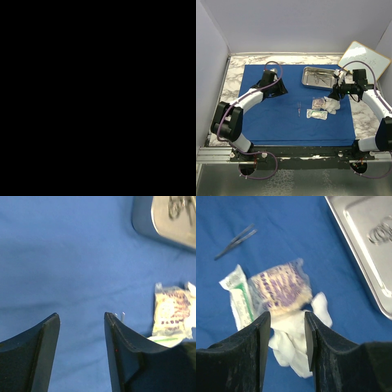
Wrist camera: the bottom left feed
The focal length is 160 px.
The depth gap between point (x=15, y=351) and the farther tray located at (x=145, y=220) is sixteen centimetres.
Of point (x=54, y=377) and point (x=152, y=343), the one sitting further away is point (x=54, y=377).
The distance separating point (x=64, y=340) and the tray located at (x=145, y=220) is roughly twenty centimetres.
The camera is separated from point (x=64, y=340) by twenty-two centimetres.
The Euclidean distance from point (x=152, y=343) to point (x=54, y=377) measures twenty centimetres.
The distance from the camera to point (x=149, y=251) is twenty-eight centimetres.
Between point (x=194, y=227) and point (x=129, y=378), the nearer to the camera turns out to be point (x=129, y=378).
